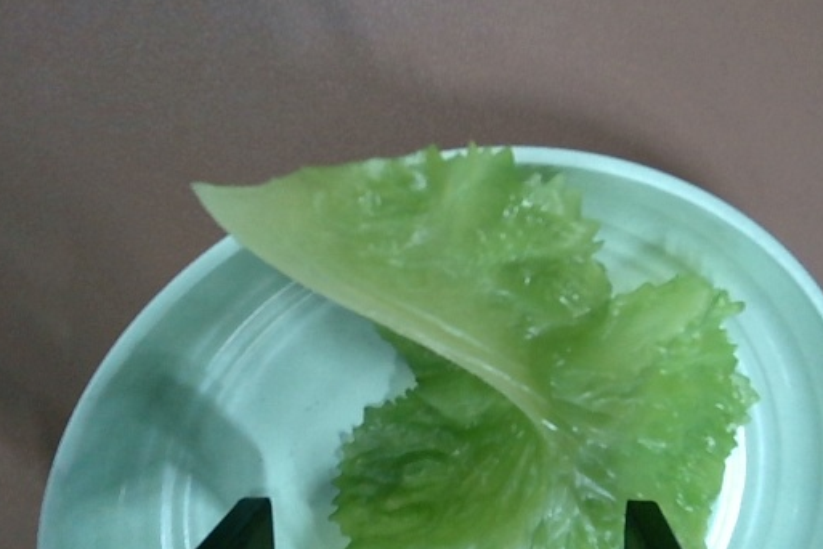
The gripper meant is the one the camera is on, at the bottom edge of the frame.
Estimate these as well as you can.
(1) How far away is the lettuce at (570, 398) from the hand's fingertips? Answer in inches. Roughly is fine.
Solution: 2 inches
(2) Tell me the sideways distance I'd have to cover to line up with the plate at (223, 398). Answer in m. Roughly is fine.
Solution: left: 0.05 metres
